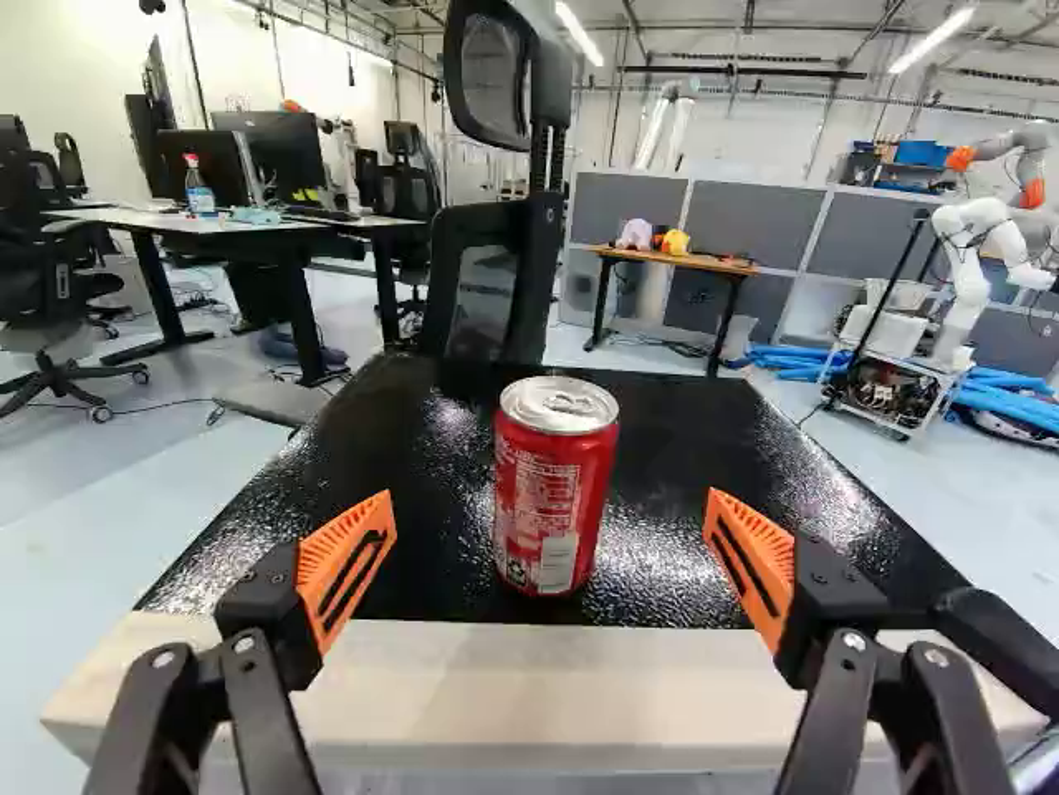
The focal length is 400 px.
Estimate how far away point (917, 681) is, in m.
0.096
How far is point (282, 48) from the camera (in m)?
5.465
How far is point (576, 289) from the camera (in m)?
3.434
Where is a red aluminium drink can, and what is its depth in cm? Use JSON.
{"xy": [556, 514], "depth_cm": 18.7}
